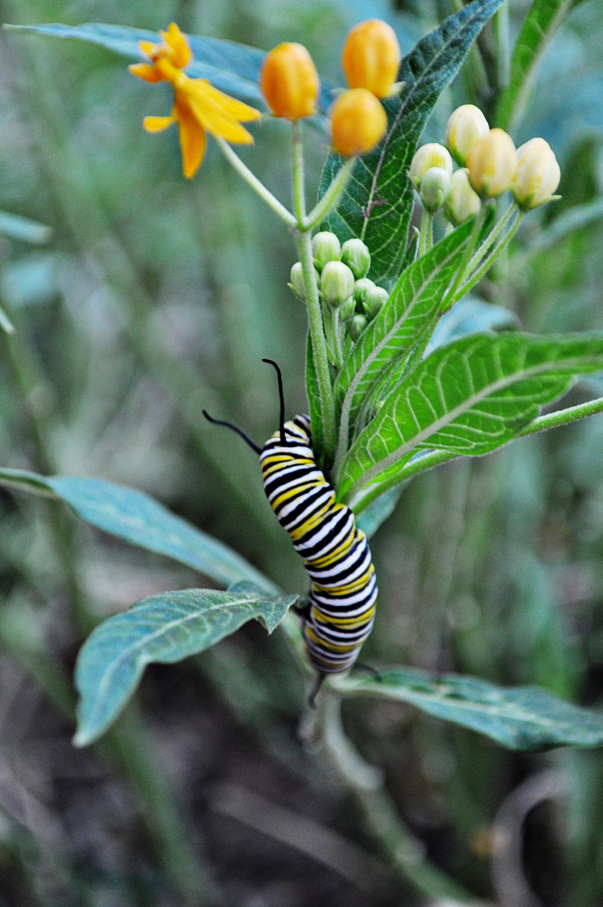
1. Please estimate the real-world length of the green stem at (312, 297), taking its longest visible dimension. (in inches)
~2.0 inches.
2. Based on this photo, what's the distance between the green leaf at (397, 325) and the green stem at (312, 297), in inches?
~0.5 inches.
